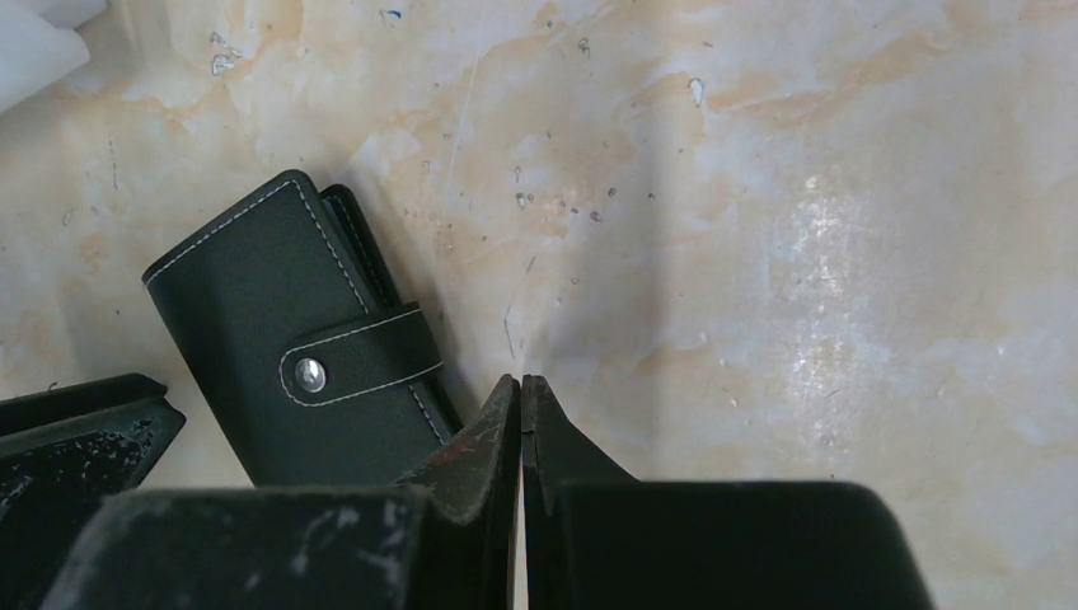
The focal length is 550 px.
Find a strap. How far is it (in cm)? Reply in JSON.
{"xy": [371, 355], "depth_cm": 14.8}
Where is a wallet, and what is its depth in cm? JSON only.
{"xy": [308, 350], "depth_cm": 15.1}
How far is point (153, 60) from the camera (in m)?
0.170
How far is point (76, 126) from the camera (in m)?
0.182
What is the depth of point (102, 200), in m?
0.186
